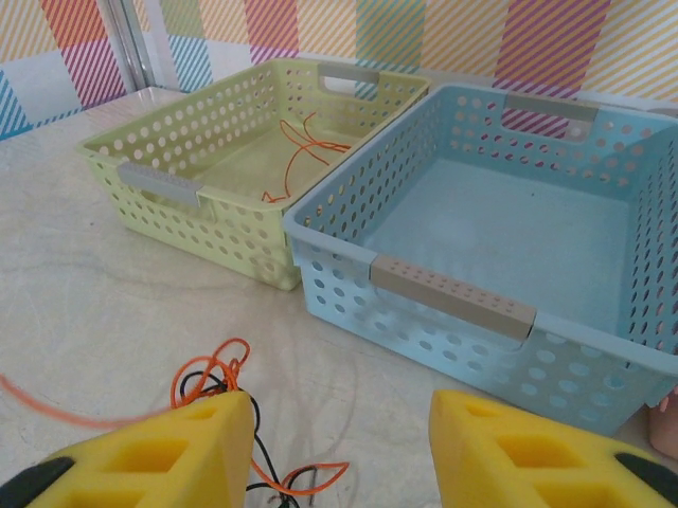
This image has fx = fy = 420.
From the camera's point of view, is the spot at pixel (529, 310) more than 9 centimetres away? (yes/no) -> Yes.
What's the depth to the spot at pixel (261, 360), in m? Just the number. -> 0.269
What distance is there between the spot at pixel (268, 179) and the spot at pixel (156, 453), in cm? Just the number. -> 39.1
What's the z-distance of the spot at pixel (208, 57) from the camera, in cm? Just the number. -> 65.5
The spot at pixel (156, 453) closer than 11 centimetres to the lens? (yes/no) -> Yes.
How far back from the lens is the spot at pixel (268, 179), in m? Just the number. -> 0.443
